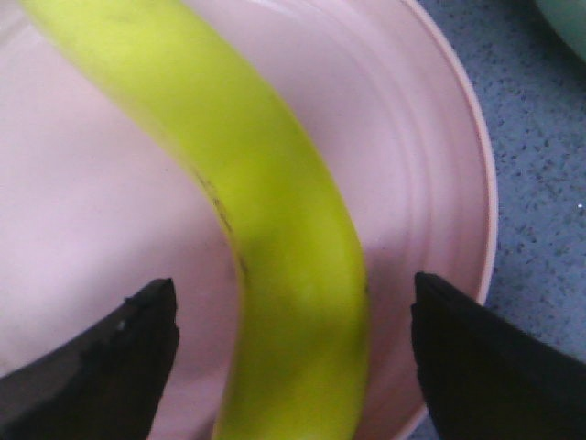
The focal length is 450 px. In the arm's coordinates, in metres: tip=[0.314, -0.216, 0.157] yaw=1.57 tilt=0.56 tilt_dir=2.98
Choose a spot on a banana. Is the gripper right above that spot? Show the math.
Banana: at (274, 238)
Going straight down, the gripper lands at: (289, 328)
Offset right in the image ≈ -0.005 m
Offset up in the image ≈ 0.024 m
Image right, in the arm's axes = (cos(yaw), sin(yaw)) = (cos(1.57), sin(1.57)) = (0.001, 1.000)
Image up, in the arm's axes = (-sin(yaw), cos(yaw)) = (-1.000, 0.001)
Move = offset right × image right + offset up × image up = -0.005 × (0.001, 1.000) + 0.024 × (-1.000, 0.001) = (-0.024, -0.005) m
Target = tip + move = (0.314, -0.216) + (-0.024, -0.005) = (0.290, -0.221) m
Length of the move = √((-0.024)² + (-0.005)²) = 0.025 m
Lined up (within 0.02 m)? 0.025 ≥ 0.02, so no
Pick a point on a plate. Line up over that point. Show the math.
Plate: at (91, 183)
Going straight down, the gripper lands at: (289, 328)
Offset right in the image ≈ -0.064 m
Offset up in the image ≈ 0.043 m
Image right, in the arm's axes = (cos(yaw), sin(yaw)) = (cos(1.57), sin(1.57)) = (0.001, 1.000)
Image up, in the arm's axes = (-sin(yaw), cos(yaw)) = (-1.000, 0.001)
Move = offset right × image right + offset up × image up = -0.064 × (0.001, 1.000) + 0.043 × (-1.000, 0.001) = (-0.043, -0.064) m
Target = tip + move = (0.314, -0.216) + (-0.043, -0.064) = (0.271, -0.280) m
Length of the move = √((-0.043)² + (-0.064)²) = 0.077 m
Lined up before moving (within 0.02 m)? 0.077 ≥ 0.02, so no
